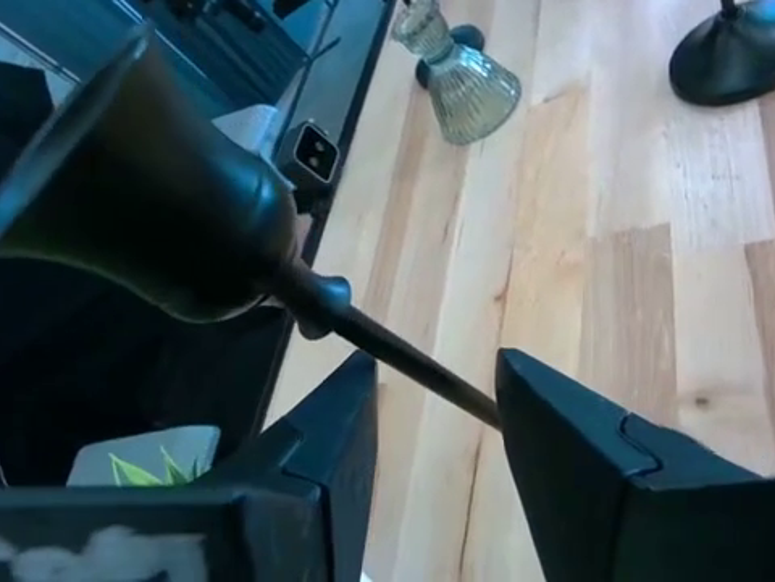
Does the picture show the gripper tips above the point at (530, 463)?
Yes.

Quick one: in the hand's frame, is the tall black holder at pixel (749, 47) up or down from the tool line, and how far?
Up 7.7 cm.

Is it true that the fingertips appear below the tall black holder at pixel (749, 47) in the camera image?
Yes.

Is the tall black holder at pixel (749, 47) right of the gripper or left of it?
Right.

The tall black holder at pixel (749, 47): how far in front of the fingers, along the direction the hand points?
19.5 cm.

